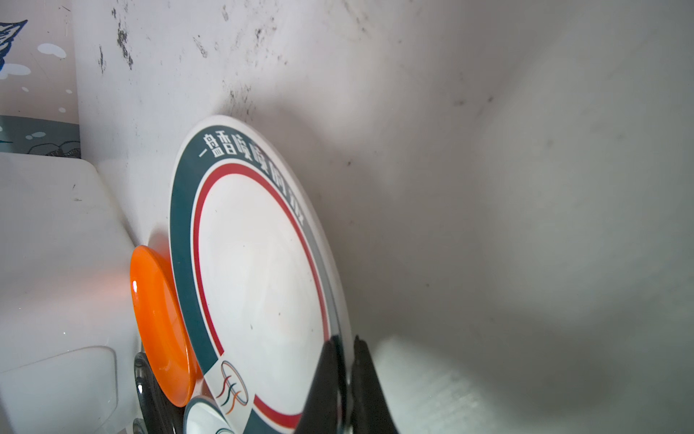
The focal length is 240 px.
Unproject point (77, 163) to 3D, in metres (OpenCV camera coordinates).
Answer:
(-0.411, -0.072, 0.372)

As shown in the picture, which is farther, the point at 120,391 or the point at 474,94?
the point at 120,391

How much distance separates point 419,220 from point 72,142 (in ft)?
2.19

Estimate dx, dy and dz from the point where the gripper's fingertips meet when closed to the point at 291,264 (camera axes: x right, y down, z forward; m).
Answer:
(-0.027, -0.026, 0.031)

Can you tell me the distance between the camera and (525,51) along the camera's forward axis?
6.4cm

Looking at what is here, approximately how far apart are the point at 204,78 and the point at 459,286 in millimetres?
188

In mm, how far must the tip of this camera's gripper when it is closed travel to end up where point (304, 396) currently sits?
62

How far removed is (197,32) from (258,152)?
4.59 inches

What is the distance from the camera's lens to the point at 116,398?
356 millimetres

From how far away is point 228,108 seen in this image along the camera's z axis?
149 millimetres

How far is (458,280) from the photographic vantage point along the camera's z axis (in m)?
0.08

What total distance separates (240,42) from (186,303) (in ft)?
0.61

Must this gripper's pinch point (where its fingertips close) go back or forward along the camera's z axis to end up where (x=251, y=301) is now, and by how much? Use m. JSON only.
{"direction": "forward", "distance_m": 0.059}

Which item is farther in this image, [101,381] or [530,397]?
[101,381]

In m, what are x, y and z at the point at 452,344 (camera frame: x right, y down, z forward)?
(0.039, 0.045, 0.088)

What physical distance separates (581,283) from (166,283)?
27.5cm

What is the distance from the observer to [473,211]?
7.7 cm

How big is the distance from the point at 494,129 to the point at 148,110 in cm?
28.6

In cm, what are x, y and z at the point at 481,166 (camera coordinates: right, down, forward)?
(4.1, -1.3, 7.4)

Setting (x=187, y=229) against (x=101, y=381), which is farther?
(x=101, y=381)

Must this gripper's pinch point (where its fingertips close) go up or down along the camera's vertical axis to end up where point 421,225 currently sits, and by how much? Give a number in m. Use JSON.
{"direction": "up", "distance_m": 0.046}

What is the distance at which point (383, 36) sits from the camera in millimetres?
86

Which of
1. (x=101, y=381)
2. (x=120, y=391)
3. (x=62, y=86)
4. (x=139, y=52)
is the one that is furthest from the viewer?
(x=62, y=86)

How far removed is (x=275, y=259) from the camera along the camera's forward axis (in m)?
0.13

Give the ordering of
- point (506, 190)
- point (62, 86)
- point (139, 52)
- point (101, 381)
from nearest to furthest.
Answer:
point (506, 190), point (139, 52), point (101, 381), point (62, 86)

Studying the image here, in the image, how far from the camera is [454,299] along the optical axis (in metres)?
0.09

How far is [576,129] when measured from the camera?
6.0cm
